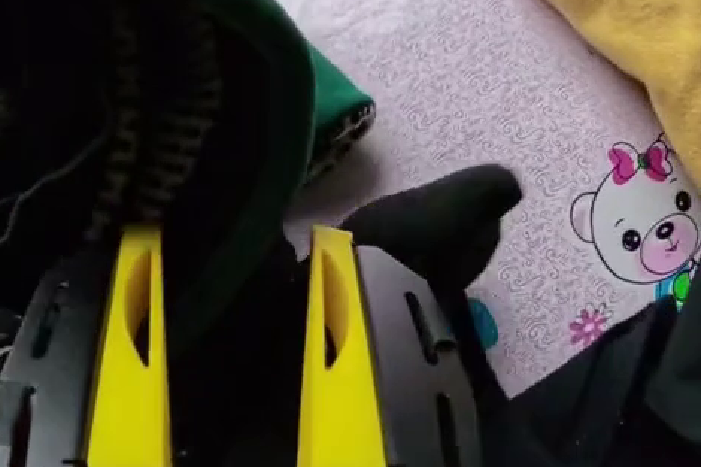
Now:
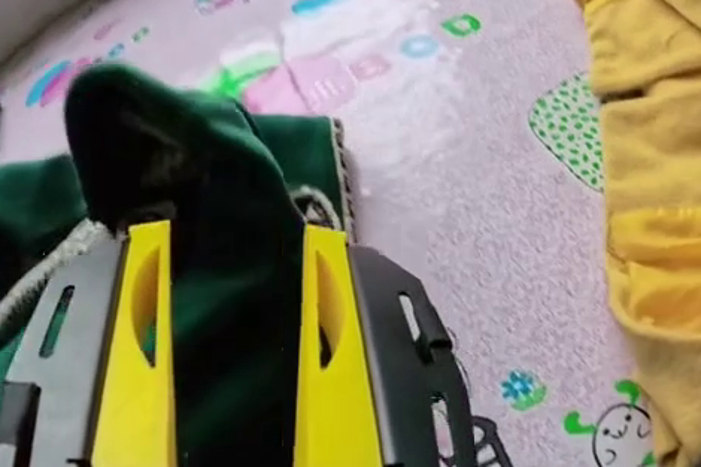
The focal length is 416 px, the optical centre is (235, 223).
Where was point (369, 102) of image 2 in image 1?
out of view
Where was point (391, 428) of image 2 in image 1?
on the gripper
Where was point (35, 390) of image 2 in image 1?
on the gripper
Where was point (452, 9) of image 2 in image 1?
out of view
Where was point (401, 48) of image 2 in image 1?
out of view
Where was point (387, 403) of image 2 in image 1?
on the gripper
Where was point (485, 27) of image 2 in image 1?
out of view
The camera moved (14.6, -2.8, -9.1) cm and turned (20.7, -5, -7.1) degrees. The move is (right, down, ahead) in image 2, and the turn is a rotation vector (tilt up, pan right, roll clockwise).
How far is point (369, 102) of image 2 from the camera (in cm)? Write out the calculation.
In image 1: out of view, so can't triangulate
Estimated depth ~ 35.8 cm
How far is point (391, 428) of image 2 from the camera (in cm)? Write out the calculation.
In image 1: it moves with the camera, so can't triangulate
Estimated depth ~ 6.5 cm
